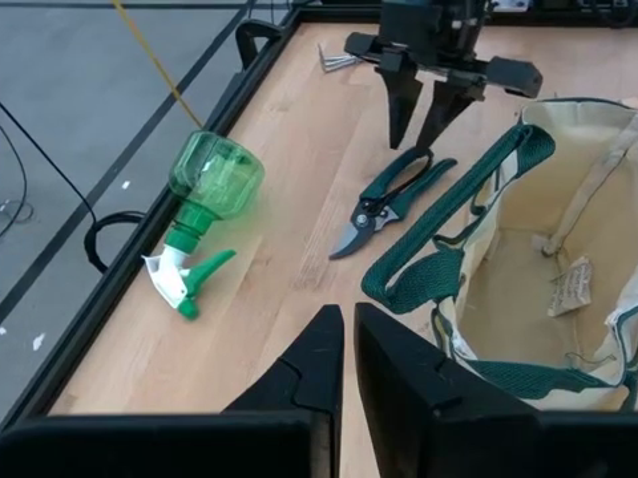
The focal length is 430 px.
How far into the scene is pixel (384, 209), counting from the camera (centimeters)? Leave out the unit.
42.9
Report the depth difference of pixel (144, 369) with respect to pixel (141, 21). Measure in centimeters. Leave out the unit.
-241.7
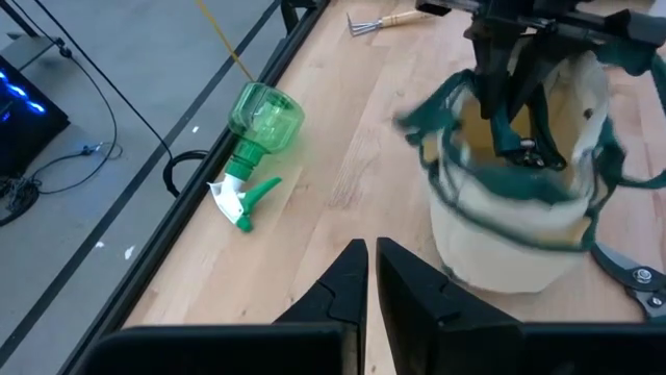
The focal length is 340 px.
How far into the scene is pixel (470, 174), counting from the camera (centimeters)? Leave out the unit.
21.3
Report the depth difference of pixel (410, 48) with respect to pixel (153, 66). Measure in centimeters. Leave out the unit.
-173.8
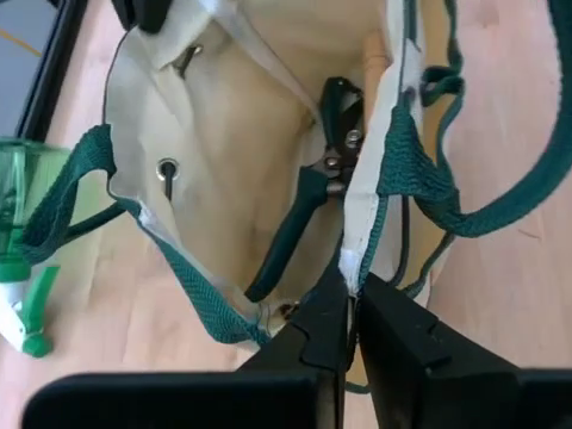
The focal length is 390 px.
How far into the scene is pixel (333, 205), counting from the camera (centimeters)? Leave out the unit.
22.6
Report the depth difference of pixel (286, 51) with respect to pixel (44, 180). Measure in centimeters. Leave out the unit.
-10.8
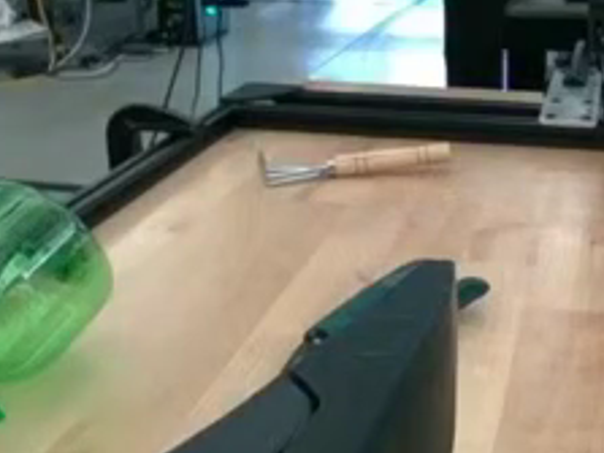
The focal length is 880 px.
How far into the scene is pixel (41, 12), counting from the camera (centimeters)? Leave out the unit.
458.2
